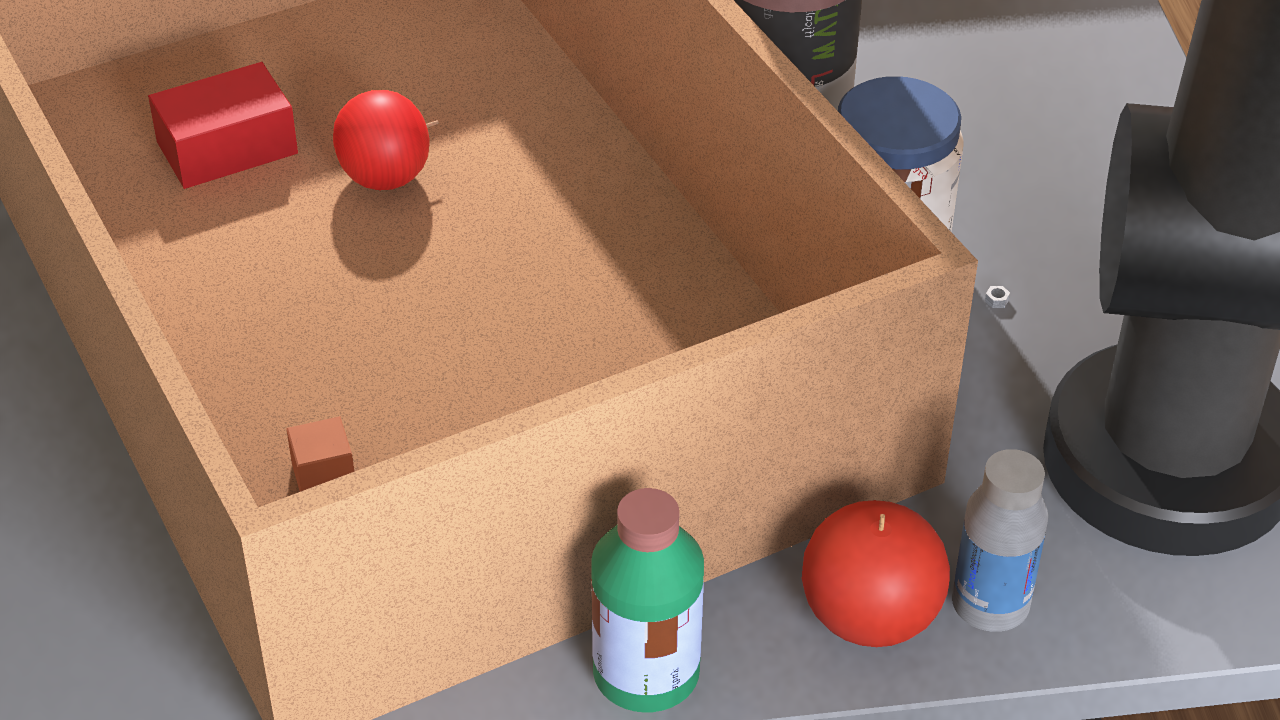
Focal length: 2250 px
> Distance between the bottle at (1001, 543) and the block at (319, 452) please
0.37m
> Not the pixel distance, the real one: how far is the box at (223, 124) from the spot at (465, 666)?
0.44m
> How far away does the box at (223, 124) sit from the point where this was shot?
1.42m
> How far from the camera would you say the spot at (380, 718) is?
1.15m
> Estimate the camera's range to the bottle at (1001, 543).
1.15m
